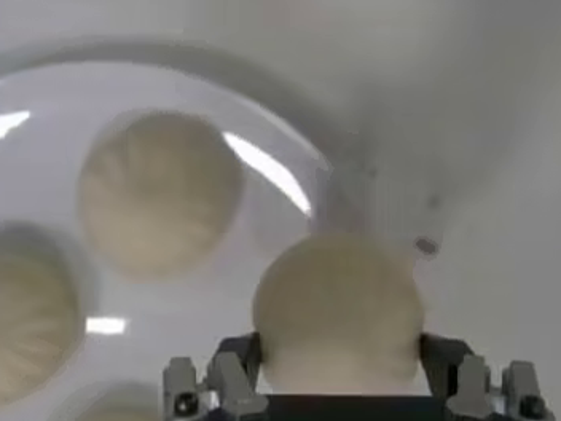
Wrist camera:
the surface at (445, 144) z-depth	14.9 in
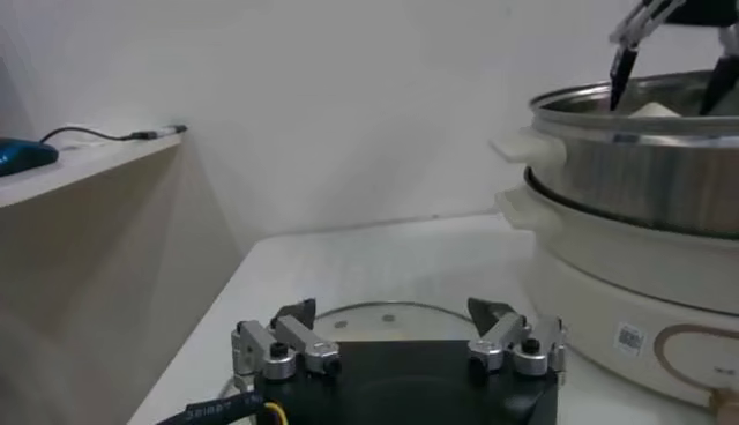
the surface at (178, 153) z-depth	26.2 in
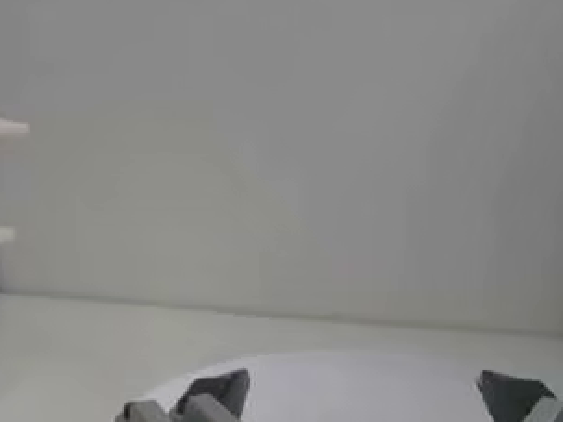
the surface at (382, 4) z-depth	23.4 in
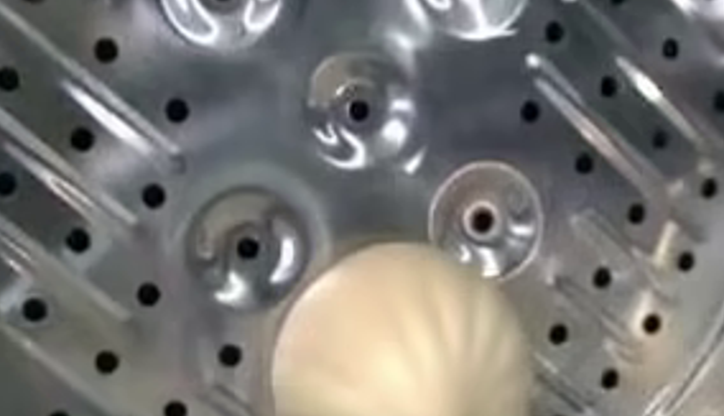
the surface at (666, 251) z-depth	10.7 in
